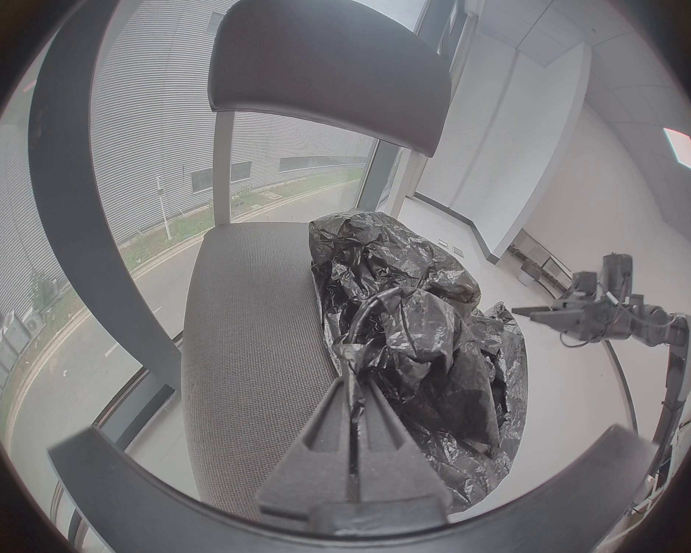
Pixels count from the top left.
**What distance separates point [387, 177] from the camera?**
Roughly 50.5 inches from the viewpoint.

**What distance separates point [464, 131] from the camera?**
Roughly 75.8 inches from the viewpoint.

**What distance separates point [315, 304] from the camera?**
Roughly 7.9 inches from the viewpoint.

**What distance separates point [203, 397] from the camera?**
Roughly 4.0 inches from the viewpoint.

